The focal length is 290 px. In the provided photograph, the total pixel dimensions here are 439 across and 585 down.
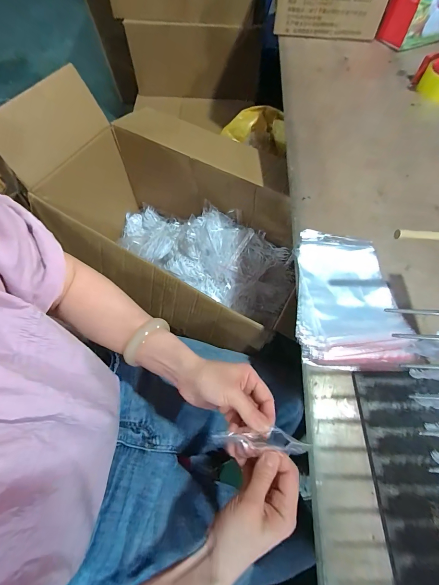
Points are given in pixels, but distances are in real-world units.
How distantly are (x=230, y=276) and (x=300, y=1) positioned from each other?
699 mm

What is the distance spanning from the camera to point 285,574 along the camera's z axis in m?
0.425

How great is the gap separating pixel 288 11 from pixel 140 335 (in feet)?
2.959

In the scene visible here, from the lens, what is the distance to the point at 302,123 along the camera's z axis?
24.40 inches

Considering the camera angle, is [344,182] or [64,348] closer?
[64,348]

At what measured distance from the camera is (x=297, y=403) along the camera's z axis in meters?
0.514

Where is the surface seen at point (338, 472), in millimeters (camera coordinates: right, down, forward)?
(140, 212, 339)

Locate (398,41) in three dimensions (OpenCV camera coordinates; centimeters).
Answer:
(48.0, -67.2, 77.1)

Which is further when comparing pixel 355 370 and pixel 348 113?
pixel 348 113

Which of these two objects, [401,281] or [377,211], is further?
[377,211]

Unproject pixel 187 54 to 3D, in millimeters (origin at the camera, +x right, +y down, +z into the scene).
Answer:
(-129, -963, 1167)

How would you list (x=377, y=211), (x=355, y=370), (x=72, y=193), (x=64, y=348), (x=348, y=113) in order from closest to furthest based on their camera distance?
(x=64, y=348)
(x=355, y=370)
(x=377, y=211)
(x=348, y=113)
(x=72, y=193)

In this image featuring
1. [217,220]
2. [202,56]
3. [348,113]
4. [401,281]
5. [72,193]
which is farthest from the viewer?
[202,56]

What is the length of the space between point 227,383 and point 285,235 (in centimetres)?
52.9

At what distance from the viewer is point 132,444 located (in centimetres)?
42.4

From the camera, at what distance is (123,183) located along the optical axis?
94.9cm

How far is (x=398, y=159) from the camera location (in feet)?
1.859

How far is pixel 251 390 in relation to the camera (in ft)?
1.137

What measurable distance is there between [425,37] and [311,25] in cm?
29.5

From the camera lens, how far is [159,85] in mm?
1250

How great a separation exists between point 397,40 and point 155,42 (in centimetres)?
87.8

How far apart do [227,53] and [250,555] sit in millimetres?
1494

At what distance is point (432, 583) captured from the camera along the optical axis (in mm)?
292
